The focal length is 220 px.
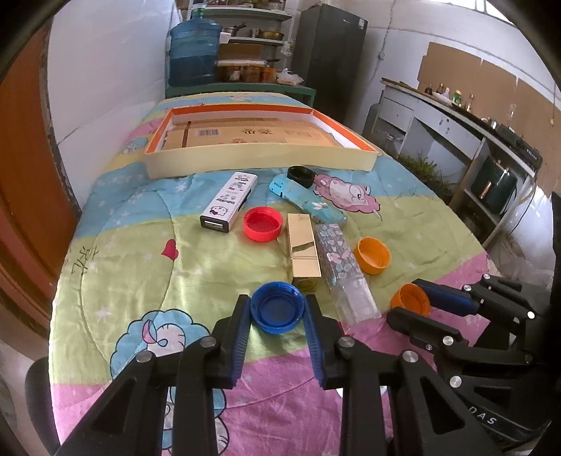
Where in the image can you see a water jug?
(195,52)

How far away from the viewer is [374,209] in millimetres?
218

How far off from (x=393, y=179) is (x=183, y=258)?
0.31 m

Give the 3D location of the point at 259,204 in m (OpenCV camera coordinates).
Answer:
(-0.017, -0.037, 0.193)

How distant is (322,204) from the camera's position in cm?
18.7

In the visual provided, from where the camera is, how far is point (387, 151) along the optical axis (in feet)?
4.62

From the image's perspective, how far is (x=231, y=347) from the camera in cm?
7.7

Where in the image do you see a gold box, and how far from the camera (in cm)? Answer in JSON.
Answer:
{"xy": [303, 245], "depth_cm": 14.5}

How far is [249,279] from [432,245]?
198mm

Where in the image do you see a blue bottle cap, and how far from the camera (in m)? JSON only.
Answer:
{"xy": [276, 309], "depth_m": 0.123}

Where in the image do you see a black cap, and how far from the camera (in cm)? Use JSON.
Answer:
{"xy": [301, 176], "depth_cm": 22.5}

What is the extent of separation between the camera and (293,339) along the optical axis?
0.12 metres

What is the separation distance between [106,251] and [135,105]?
436mm

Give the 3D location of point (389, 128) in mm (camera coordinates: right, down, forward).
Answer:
(846, -877, 1293)

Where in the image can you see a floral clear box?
(342, 266)

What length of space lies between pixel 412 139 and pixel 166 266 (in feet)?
5.18

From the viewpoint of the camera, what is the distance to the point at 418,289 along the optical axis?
131mm

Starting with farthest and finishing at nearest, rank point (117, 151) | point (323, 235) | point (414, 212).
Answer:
1. point (117, 151)
2. point (414, 212)
3. point (323, 235)

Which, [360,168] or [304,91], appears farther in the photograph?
[304,91]

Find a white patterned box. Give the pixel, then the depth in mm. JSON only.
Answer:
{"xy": [230, 200], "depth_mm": 176}

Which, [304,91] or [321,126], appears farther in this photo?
[304,91]

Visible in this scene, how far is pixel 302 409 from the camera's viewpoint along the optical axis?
0.09 m

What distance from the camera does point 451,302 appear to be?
0.375ft
